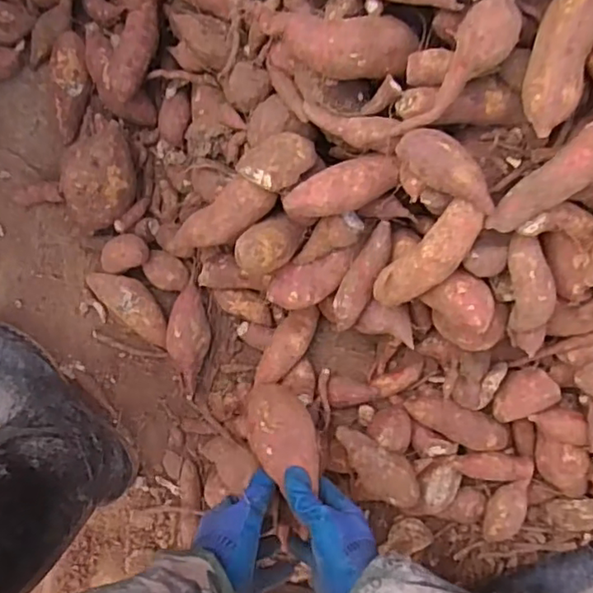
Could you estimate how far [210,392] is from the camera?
690 millimetres

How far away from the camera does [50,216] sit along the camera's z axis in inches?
27.21

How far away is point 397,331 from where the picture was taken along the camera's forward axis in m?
0.605

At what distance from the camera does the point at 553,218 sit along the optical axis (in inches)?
19.00

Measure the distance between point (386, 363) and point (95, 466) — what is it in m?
0.333

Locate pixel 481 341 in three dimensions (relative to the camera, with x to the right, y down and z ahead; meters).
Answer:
(0.171, 0.043, 0.570)

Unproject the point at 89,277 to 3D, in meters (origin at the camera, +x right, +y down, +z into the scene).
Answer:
(-0.240, -0.022, 0.686)

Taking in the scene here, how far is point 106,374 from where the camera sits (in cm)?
69.4

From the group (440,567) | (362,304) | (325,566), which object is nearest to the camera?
(325,566)

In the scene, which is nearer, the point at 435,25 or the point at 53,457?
the point at 435,25

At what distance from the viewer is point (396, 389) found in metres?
0.676

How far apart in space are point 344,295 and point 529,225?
0.172 meters

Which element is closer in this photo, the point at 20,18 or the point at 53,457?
the point at 53,457

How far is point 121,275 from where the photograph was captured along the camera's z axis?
2.118ft

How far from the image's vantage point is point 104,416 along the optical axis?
27.05 inches

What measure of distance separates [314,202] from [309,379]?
0.246 meters

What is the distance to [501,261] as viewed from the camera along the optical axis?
0.521 meters

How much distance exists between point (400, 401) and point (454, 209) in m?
0.274

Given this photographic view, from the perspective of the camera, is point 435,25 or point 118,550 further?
point 118,550

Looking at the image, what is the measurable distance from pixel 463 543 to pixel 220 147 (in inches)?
20.37

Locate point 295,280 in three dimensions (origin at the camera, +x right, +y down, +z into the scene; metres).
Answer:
(-0.001, -0.014, 0.577)

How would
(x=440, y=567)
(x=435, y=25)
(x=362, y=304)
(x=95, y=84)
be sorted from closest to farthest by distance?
(x=435, y=25) → (x=362, y=304) → (x=95, y=84) → (x=440, y=567)

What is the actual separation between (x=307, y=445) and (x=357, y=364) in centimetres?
15.4
